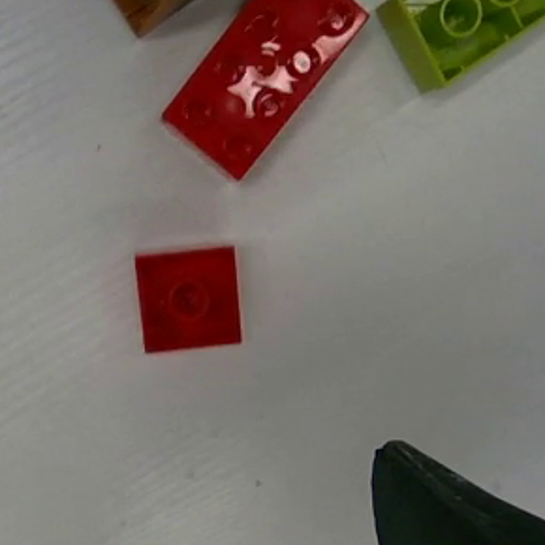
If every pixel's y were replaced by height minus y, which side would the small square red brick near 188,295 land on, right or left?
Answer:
left
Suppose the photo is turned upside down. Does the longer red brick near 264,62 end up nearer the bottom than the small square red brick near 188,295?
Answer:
yes
